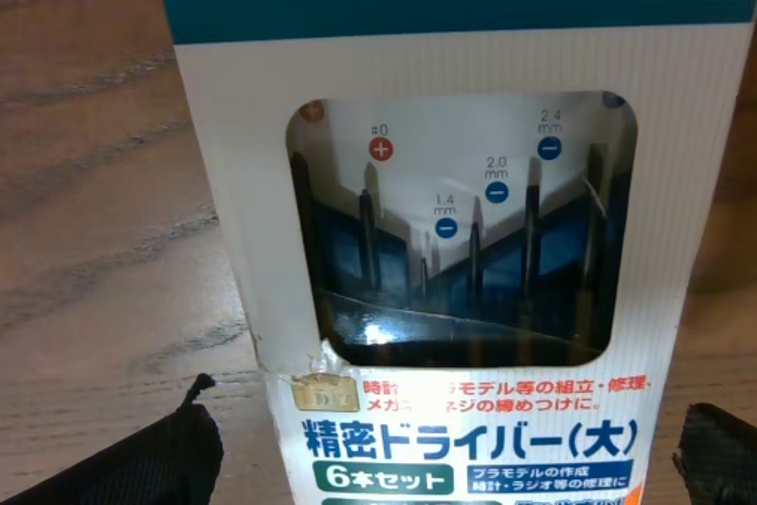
Taken left-right from the claw, the small screwdriver box @ [465, 147] is located 4 mm right.
The tool-frame vertical offset from the gripper line to the small screwdriver box @ [465, 147] comes out to 55 mm up.
